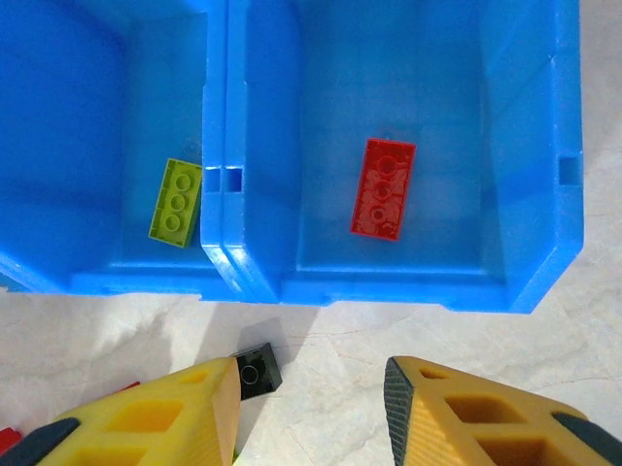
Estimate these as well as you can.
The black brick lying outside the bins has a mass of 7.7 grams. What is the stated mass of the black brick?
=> 7.7 grams.
Quick one: depth of the red lego located at 383,188?
=> 25.4cm
How far into the scene is the blue containers located at 389,291, counting from the camera?
=> 21.8cm
Depth estimate for the surface at 294,19, please.
=> 26.4cm
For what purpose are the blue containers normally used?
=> Storing and sorting small items.
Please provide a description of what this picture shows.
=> Two blue plastic bins, one holding a green toy brick and the other a red one, stand on a pale marbled surface, with a black brick and partly hidden pieces near the yellow gripper fingers.
